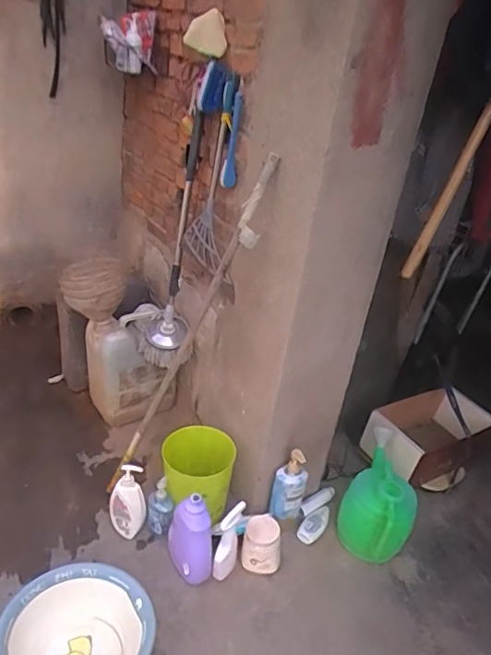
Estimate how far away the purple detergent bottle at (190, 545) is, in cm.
145.0
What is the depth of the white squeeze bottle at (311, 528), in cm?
166.9
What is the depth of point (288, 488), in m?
1.55
